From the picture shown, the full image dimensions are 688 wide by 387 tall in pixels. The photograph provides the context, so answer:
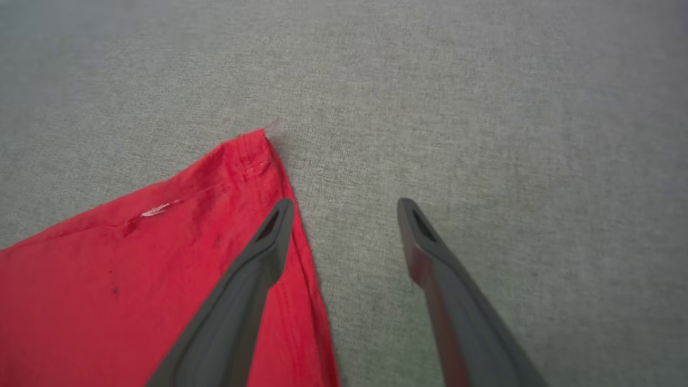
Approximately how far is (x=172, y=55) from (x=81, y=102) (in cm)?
8.9

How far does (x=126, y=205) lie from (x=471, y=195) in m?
0.213

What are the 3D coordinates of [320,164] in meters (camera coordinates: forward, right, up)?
(0.165, -0.014, 0.017)

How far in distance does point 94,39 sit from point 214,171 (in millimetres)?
250

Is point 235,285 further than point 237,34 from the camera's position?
No

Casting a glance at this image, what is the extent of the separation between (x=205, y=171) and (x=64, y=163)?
134 mm

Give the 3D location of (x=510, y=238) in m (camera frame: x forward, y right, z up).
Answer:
(0.138, 0.089, -0.026)

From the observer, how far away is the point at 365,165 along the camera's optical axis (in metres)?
0.161

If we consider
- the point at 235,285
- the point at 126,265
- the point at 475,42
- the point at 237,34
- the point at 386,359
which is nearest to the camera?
the point at 235,285

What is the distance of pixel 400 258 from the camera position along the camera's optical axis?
0.461ft

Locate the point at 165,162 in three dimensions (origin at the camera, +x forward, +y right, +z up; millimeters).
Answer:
(181, -124, 20)

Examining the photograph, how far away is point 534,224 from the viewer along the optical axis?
0.457 ft

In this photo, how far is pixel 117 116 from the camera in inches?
8.04

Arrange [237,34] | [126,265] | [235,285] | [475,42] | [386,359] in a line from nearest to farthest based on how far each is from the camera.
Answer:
1. [235,285]
2. [386,359]
3. [126,265]
4. [475,42]
5. [237,34]

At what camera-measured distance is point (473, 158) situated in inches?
6.15

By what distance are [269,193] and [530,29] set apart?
22.9 centimetres

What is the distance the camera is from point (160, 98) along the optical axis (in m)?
0.205

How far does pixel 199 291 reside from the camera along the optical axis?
5.58 inches

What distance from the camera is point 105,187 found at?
0.590 feet

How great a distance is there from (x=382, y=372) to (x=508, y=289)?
7.5cm

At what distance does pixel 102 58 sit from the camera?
0.241 metres

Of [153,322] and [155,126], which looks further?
[155,126]

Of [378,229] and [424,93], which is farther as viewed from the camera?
[424,93]
